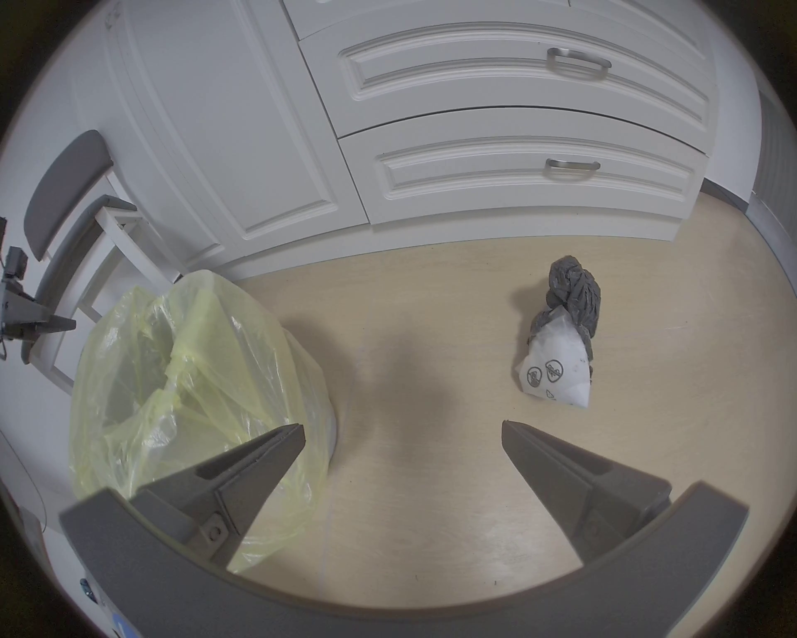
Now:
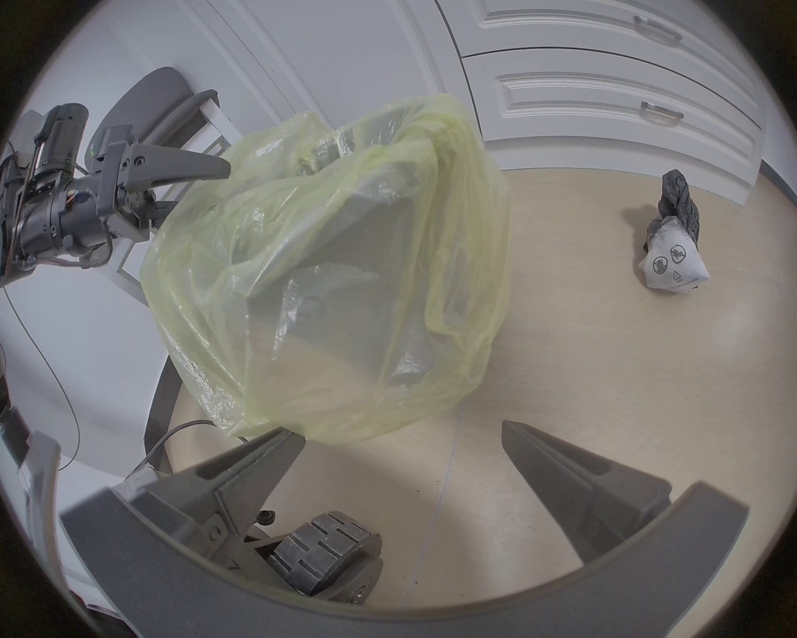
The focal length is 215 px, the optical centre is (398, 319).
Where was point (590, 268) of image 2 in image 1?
[458, 376]
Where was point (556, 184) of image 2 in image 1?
[443, 266]
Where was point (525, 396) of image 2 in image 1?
[378, 513]
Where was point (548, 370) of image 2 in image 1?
[400, 490]
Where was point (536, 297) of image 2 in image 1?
[396, 413]
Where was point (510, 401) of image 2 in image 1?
[366, 515]
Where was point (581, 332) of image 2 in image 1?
[436, 452]
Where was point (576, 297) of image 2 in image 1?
[437, 413]
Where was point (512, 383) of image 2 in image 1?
[367, 500]
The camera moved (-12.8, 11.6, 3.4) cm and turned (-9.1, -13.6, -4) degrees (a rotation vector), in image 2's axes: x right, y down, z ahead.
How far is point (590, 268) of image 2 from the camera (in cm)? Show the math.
Match in image 1: (458, 376)
Lens distortion: too large to triangulate
Depth: about 24.1 cm
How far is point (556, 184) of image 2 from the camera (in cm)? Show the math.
Match in image 1: (443, 266)
Lens distortion: too large to triangulate
Depth: about 33.8 cm
